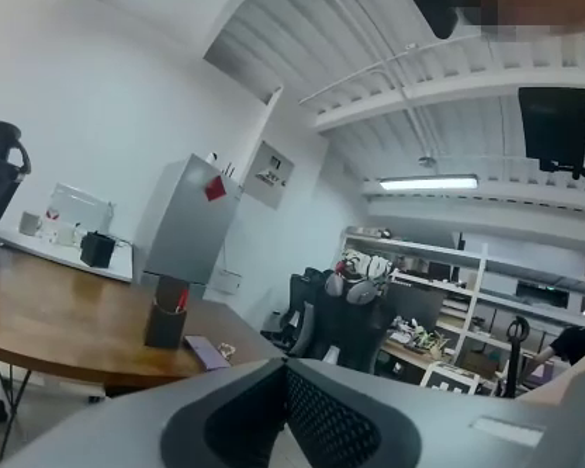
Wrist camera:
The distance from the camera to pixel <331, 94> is 2.22 m.
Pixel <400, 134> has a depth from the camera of 2.40 m.
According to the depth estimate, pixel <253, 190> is 2.14 m from the camera.
